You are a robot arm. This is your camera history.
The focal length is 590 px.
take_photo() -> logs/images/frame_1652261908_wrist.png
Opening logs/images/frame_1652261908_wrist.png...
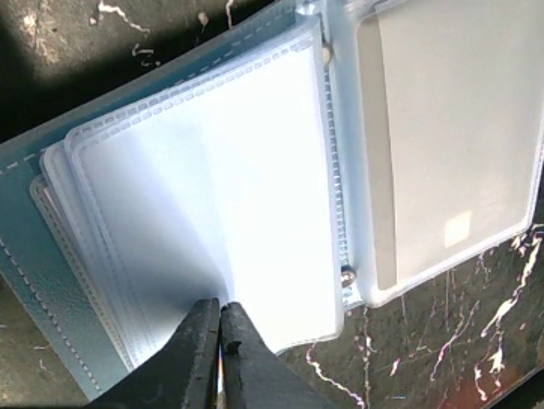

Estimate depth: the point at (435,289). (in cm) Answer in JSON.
{"value_cm": 22.0}
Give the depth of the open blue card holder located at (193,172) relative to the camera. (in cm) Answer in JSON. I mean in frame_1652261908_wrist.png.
{"value_cm": 11.7}
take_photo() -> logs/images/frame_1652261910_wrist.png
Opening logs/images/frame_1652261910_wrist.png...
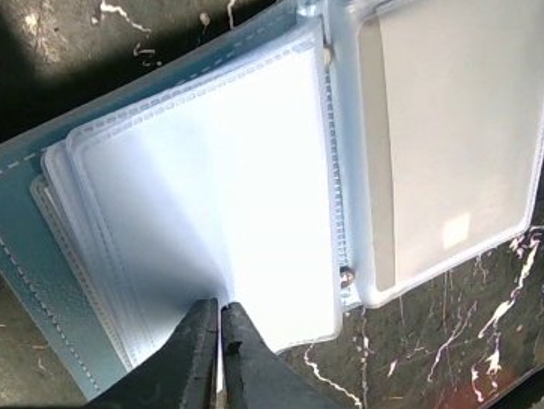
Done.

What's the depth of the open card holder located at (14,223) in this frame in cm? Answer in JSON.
{"value_cm": 10.4}
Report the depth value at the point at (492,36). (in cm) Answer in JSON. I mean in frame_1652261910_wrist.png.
{"value_cm": 14.1}
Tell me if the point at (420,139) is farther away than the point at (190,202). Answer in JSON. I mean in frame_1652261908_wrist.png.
{"value": true}
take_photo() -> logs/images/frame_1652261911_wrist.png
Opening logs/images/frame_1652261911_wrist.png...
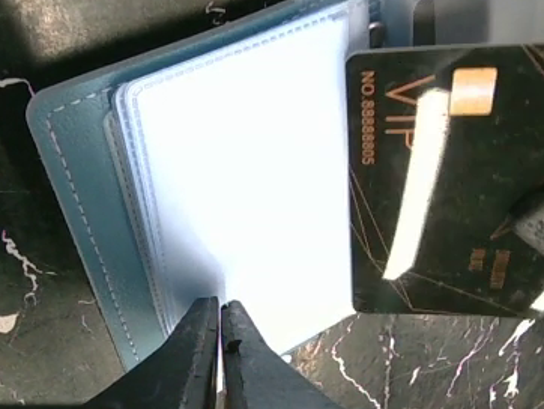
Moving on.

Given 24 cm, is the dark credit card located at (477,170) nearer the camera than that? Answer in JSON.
{"value": true}
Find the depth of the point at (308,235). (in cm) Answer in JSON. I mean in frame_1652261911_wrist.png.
{"value_cm": 15.0}
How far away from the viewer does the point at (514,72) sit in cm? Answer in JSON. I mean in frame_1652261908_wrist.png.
{"value_cm": 15.1}
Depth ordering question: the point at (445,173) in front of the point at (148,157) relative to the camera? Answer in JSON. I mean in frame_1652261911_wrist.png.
{"value": false}
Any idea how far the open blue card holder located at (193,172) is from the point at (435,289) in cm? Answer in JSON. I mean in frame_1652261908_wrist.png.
{"value_cm": 13.3}
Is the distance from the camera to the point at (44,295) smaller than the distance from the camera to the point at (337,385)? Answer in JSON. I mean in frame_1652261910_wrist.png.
{"value": true}
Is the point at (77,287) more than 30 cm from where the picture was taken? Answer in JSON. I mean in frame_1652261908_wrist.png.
{"value": false}
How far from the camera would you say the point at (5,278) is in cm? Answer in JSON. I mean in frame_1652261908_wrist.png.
{"value_cm": 10.8}
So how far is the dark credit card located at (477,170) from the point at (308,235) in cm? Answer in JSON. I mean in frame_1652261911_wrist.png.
{"value_cm": 4.2}
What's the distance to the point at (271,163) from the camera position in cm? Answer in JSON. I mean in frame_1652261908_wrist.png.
{"value_cm": 12.8}
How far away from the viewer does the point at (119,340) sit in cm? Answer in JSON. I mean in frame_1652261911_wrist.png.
{"value_cm": 13.8}
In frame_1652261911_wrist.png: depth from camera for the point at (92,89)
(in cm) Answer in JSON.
{"value_cm": 10.5}
